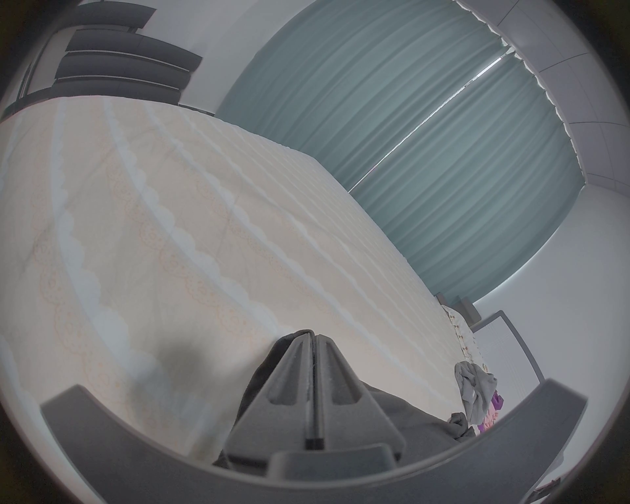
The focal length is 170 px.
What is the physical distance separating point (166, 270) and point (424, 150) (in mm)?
1547

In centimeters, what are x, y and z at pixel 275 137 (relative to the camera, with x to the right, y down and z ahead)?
(-35.9, -105.1, 136.3)

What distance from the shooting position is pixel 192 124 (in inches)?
8.99

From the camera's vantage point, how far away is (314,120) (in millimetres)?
1211

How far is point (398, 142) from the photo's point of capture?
3.564 feet

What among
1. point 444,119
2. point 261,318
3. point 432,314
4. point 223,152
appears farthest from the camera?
point 444,119

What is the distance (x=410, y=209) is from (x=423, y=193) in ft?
0.55

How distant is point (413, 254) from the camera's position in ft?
4.48

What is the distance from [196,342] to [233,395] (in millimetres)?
38

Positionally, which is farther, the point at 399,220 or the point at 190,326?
the point at 399,220

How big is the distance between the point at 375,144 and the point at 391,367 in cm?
142.2

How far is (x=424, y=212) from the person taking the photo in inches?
47.56

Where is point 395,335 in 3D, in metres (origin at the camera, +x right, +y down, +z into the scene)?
(0.141, 0.146, 0.264)

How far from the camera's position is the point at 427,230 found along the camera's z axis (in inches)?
49.41

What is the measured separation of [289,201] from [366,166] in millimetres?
1185

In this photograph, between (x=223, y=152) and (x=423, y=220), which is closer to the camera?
(x=223, y=152)

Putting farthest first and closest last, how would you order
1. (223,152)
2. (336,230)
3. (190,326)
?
(336,230) → (223,152) → (190,326)

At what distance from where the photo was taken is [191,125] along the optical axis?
0.742ft

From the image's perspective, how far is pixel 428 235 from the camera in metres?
1.27

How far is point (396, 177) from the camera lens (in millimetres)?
1185

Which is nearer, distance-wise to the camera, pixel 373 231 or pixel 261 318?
pixel 261 318

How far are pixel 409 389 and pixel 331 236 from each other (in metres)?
0.30

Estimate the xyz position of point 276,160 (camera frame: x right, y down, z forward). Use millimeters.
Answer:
(-104, -250, 429)
